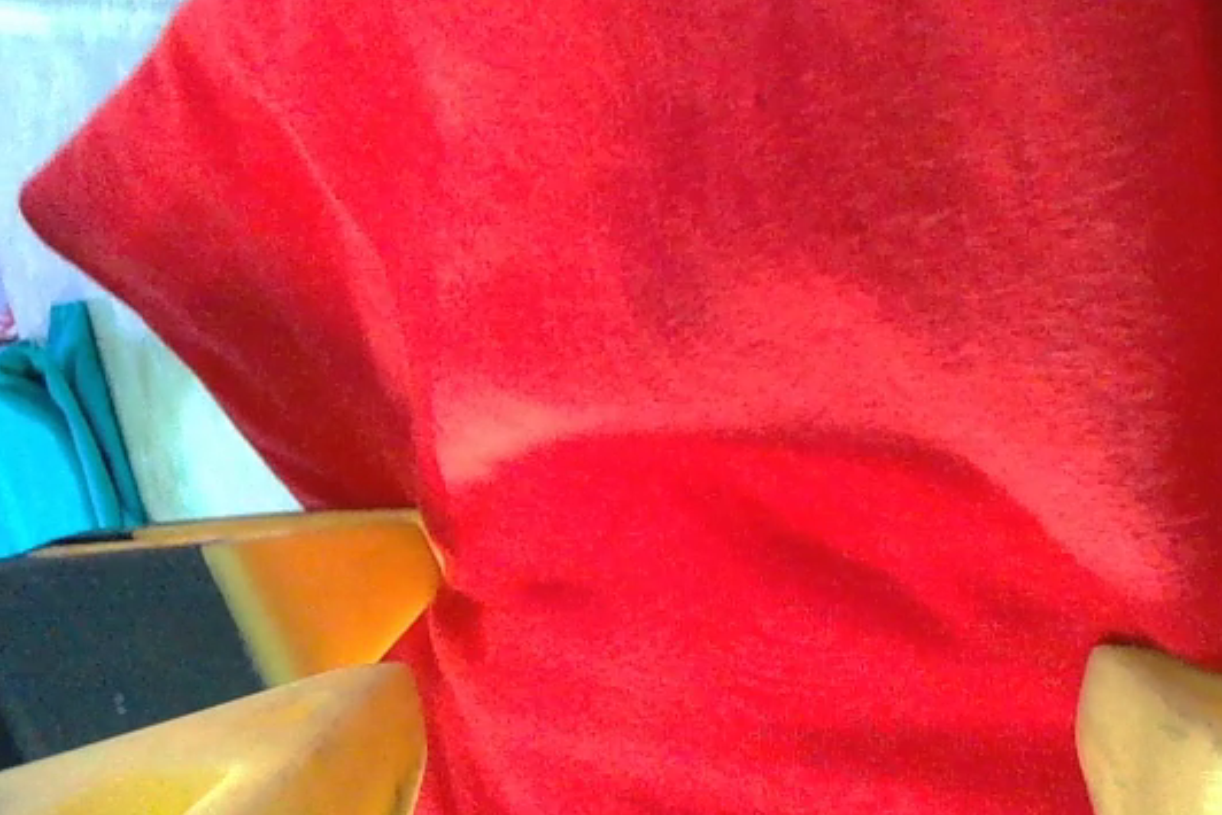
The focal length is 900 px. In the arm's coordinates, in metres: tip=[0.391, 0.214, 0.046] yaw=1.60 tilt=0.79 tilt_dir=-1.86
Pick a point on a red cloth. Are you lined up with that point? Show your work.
Red cloth: pixel (864, 242)
Where the gripper would land, going straight down: (881, 616)
Gap right in the image: about 0.001 m
Gap up in the image: about 0.046 m
Image right, in the arm's axes = (cos(yaw), sin(yaw)) = (cos(1.60), sin(1.60)) = (-0.029, 1.000)
Image up, in the arm's axes = (-sin(yaw), cos(yaw)) = (-1.000, -0.029)
Move = gap right * image right + gap up * image up = 0.001 * (-0.029, 1.000) + 0.046 * (-1.000, -0.029) = (-0.046, 0.000) m
Target = tip + move = (0.391, 0.214) + (-0.046, 0.000) = (0.345, 0.214) m
Length of the move = sqrt((-0.046)^2 + 0.000^2) = 0.046 m
Lined up (within 0.02 m)? 0.046 >= 0.02, so no
